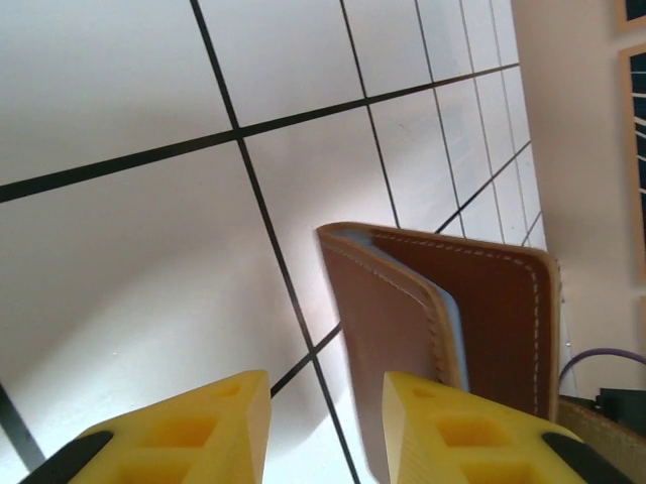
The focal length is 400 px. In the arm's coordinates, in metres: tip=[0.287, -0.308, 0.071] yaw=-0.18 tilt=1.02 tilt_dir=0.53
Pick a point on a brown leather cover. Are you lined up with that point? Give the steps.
Brown leather cover: pixel (503, 286)
Where the gripper would land if lowered vertically: (182, 362)
Gap right in the picture ≈ 0.020 m
Gap up in the picture ≈ 0.024 m
Picture right, in the arm's axes = (cos(yaw), sin(yaw)) = (cos(-0.18), sin(-0.18)) = (0.984, -0.179)
Picture up, in the arm's axes = (-sin(yaw), cos(yaw)) = (0.179, 0.984)
Move = gap right × picture right + gap up × picture up = 0.020 × (0.984, -0.179) + 0.024 × (0.179, 0.984) = (0.024, 0.020) m
New position = tip + move = (0.287, -0.308) + (0.024, 0.020) = (0.311, -0.288) m
Length of the move = √(0.024² + 0.020²) = 0.031 m
Lined up (within 0.02 m)? 0.031 ≥ 0.02, so no
